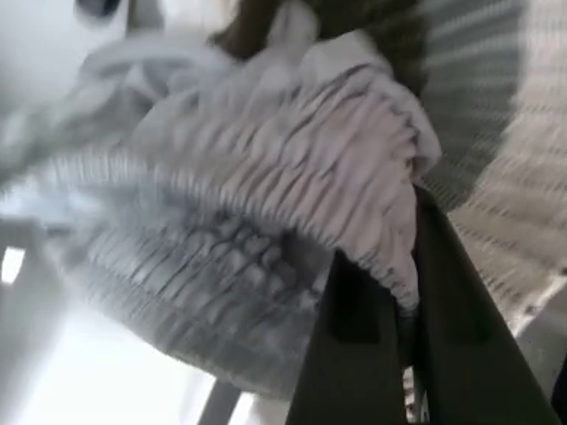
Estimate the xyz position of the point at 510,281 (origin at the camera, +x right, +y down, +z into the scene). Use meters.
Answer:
(0.158, 0.048, 0.310)

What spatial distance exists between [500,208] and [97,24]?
0.495 m

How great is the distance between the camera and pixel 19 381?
0.634 m

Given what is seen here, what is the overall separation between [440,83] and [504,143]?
0.129 m

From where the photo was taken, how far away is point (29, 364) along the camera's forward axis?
2.078ft

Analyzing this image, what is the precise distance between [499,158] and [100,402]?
1.959 feet

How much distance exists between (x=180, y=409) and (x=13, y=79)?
484 millimetres

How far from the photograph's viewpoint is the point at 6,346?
0.621 meters

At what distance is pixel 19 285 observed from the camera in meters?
0.611

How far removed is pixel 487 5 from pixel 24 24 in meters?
0.495

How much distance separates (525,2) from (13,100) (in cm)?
54.5

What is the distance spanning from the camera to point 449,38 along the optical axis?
48.7cm

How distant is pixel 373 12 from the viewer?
1.903ft

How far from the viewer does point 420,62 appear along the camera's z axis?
0.533m

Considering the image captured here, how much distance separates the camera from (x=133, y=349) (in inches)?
26.30

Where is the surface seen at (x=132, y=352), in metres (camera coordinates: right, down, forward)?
(-0.200, 0.189, 0.668)

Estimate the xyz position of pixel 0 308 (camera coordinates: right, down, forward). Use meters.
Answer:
(-0.332, 0.115, 0.609)

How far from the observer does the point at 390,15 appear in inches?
22.07
